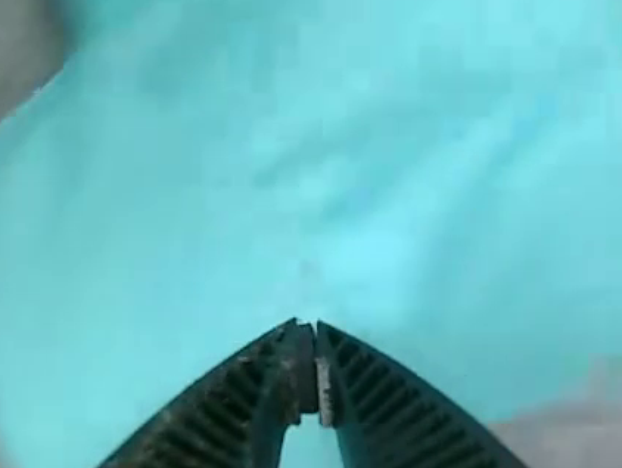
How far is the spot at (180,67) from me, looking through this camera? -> 6.4 inches.
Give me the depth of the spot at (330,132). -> 6.8 inches.
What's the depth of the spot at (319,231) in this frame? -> 7.0 inches.
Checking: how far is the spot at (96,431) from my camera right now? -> 7.1 inches.
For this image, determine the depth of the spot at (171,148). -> 6.6 inches.
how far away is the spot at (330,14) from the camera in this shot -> 6.5 inches.
